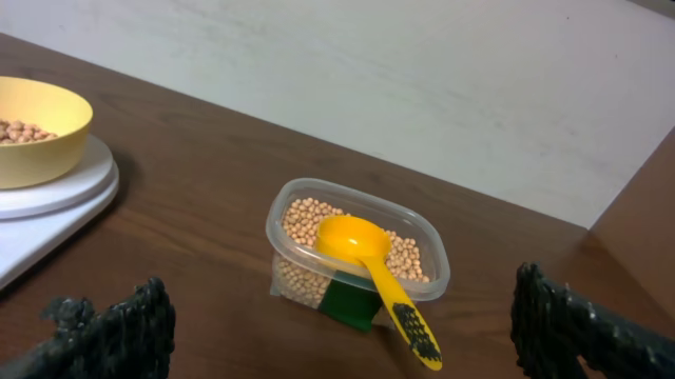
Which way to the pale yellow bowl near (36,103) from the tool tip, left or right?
left
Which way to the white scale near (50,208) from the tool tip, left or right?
left
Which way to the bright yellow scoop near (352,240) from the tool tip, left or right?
right
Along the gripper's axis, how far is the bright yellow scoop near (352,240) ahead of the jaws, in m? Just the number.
0.185
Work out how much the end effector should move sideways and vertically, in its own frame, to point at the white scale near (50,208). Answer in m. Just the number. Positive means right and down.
(-0.222, 0.054)
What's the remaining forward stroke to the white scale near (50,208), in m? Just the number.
0.159
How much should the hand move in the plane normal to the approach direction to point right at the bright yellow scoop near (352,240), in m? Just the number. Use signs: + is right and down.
(0.015, 0.098)
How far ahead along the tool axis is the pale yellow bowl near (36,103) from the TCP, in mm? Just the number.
239
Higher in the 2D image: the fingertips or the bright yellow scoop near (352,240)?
the bright yellow scoop near (352,240)
